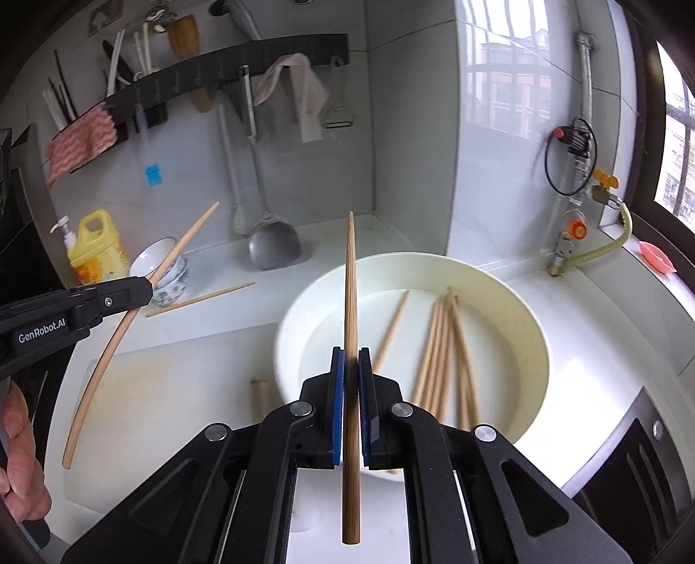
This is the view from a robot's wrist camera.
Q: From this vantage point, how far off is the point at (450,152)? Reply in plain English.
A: The point at (450,152) is at a depth of 283 millimetres.
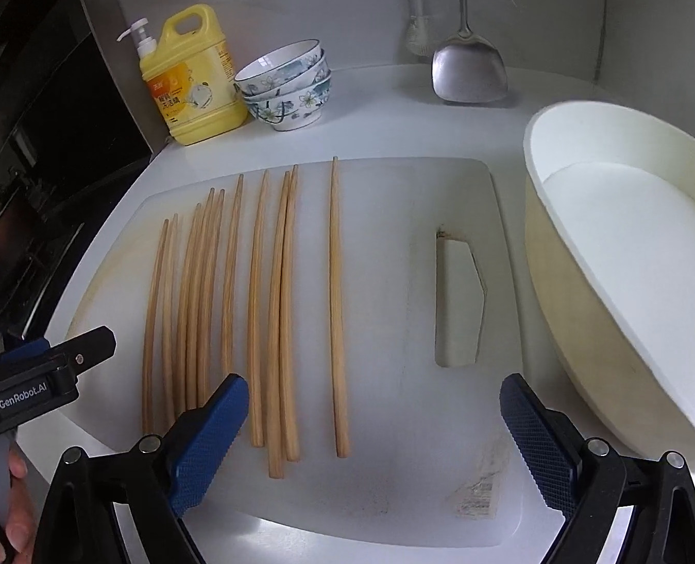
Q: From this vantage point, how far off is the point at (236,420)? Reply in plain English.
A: The point at (236,420) is at a depth of 98 millimetres.
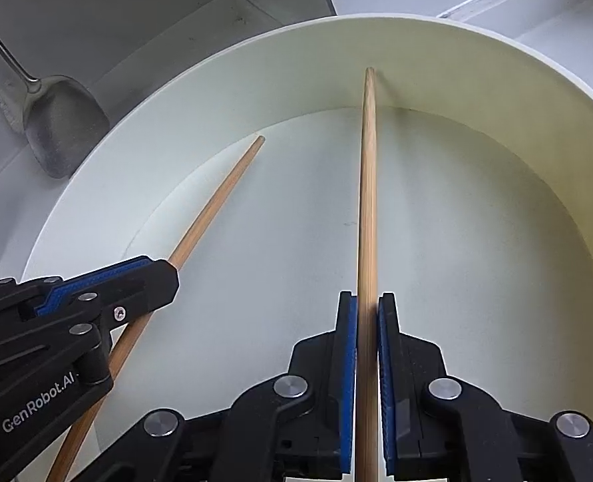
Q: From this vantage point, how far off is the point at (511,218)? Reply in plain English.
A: The point at (511,218) is at a depth of 162 millimetres.
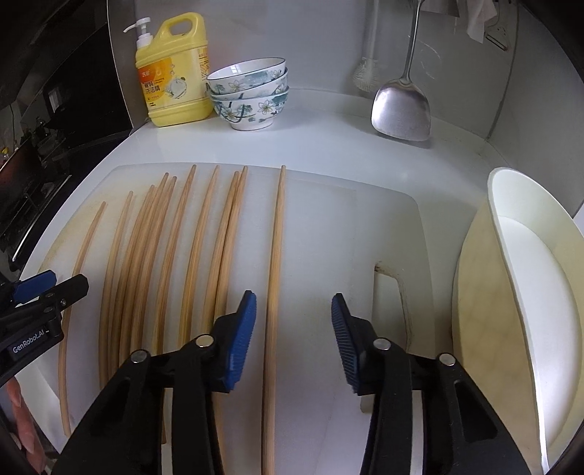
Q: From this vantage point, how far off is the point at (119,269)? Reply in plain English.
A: The point at (119,269) is at a depth of 142 millimetres.
